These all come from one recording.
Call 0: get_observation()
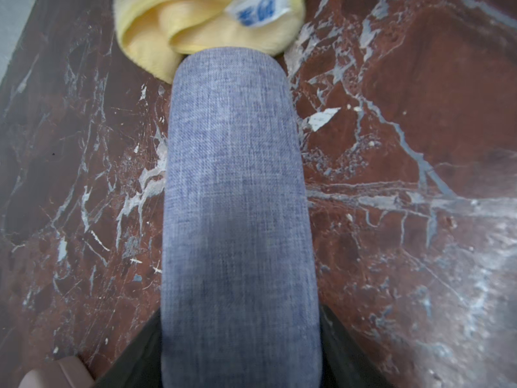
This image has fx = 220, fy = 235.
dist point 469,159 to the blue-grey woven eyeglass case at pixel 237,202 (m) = 0.10
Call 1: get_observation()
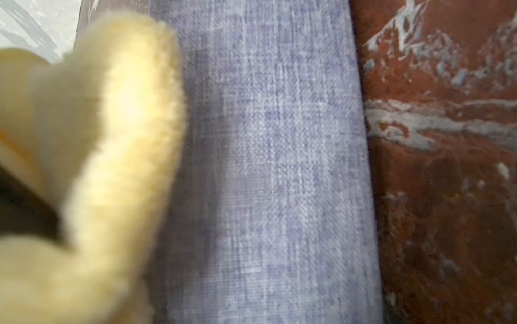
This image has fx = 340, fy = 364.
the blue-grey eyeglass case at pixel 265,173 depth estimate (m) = 0.08
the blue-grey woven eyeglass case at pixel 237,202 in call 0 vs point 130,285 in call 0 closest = blue-grey woven eyeglass case at pixel 237,202 in call 0
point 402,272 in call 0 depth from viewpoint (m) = 0.10
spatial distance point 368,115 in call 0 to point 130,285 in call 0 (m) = 0.18
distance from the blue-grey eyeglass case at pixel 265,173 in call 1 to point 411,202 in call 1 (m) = 0.05
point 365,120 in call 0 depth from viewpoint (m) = 0.11
